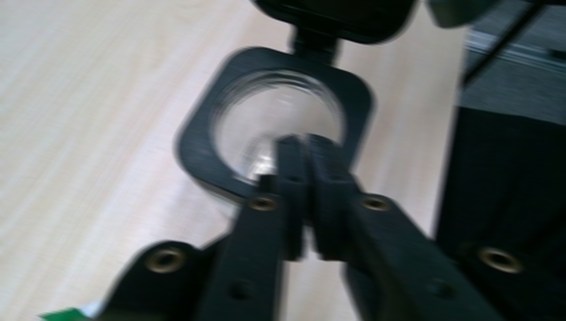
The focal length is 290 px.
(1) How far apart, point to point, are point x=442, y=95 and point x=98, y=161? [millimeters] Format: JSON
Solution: {"result_mm": 267}
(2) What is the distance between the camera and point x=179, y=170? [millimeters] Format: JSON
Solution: {"result_mm": 206}
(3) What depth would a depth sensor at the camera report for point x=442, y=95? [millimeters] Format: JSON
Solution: {"result_mm": 226}
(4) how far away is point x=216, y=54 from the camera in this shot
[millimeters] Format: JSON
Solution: {"result_mm": 251}
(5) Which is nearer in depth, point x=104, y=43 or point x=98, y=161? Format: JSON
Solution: {"result": "point x=98, y=161"}
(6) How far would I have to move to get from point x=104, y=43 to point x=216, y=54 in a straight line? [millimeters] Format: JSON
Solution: {"result_mm": 106}
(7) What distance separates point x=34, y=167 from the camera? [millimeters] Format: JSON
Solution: {"result_mm": 210}
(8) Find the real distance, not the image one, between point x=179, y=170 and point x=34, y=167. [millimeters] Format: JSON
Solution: {"result_mm": 109}
